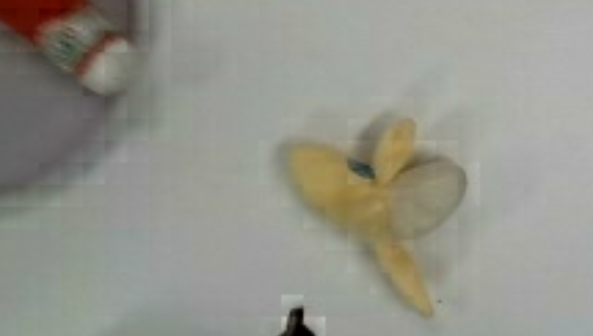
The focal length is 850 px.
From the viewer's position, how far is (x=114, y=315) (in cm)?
55.4

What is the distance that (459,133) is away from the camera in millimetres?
549

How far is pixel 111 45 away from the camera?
50.0cm

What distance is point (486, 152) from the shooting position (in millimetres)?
545

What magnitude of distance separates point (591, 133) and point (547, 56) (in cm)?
5.8

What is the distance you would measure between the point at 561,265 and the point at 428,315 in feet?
0.295

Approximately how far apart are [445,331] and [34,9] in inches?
12.21

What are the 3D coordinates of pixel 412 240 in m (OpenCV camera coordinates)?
(0.075, 0.047, 0.545)

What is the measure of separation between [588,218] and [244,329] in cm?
23.2

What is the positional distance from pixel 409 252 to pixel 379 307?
40 millimetres

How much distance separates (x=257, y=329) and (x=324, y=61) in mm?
179

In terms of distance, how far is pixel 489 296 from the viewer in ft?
1.758

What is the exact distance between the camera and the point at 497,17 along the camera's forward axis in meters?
0.557

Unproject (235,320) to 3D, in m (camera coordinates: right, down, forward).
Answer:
(-0.039, 0.099, 0.548)

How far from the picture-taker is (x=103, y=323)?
554mm

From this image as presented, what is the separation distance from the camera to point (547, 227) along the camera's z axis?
0.538 metres

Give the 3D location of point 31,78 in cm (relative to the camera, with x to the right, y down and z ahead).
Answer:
(-15.9, -5.4, 52.9)

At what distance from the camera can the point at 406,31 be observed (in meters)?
0.559
